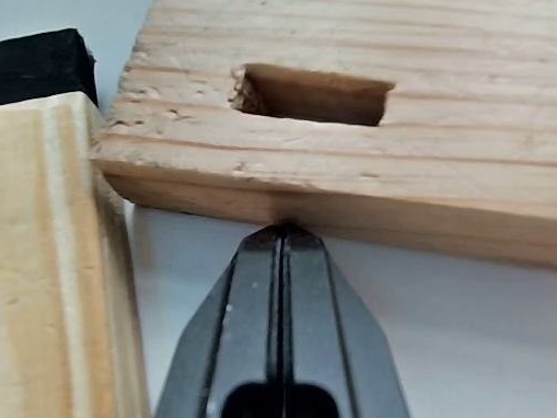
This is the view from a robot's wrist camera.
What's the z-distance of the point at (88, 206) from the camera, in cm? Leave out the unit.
8.6
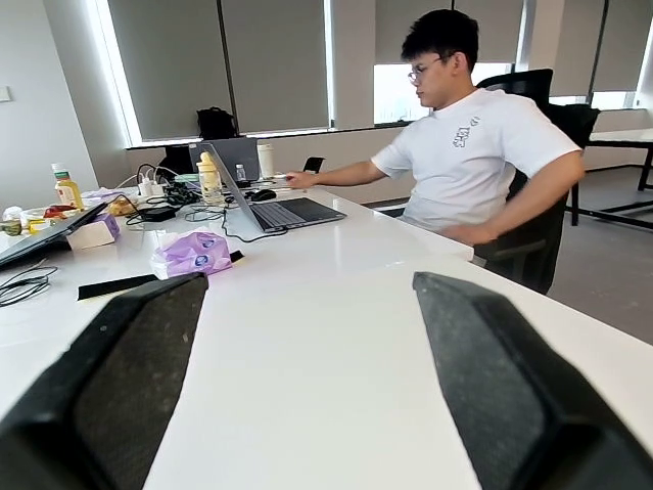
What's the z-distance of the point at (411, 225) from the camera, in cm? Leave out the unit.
79.3
